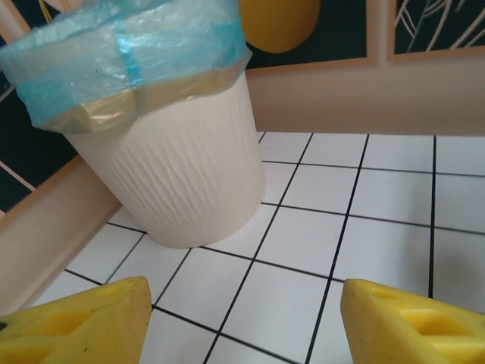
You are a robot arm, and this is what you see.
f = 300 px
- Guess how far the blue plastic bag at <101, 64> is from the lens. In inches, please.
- approximately 9.4 inches
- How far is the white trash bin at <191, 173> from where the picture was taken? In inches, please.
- approximately 13.6 inches
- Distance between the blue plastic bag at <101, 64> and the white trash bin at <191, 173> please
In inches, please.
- approximately 5.7 inches
